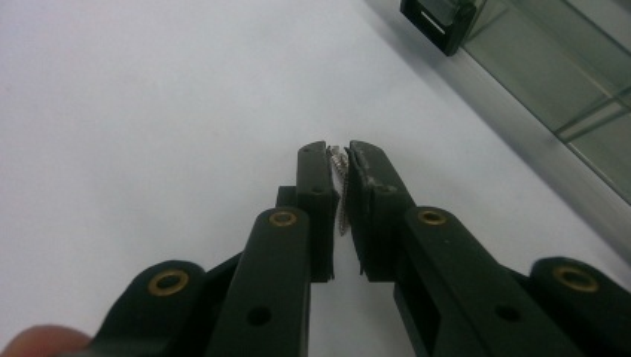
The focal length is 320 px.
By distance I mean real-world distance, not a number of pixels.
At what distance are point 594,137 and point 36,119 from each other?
0.212 meters

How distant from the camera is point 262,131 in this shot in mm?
126

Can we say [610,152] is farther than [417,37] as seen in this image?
No

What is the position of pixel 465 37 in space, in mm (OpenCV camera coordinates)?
(53, -50, 114)

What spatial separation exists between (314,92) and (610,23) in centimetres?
11.0

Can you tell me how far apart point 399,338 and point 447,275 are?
60 mm

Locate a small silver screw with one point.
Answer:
[341,197]

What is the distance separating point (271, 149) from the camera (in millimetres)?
124

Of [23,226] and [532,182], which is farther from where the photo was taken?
[23,226]

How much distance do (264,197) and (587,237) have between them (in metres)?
0.109

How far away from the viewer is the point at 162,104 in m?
0.134

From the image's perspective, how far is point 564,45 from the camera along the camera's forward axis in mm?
82

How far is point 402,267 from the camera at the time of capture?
0.245 ft

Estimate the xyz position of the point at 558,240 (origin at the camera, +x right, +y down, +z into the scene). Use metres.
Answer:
(0.080, 0.020, 0.105)

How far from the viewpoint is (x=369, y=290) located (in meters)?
0.110

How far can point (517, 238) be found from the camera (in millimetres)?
107

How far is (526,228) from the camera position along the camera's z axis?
0.107 m

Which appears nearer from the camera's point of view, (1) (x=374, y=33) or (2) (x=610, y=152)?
(2) (x=610, y=152)
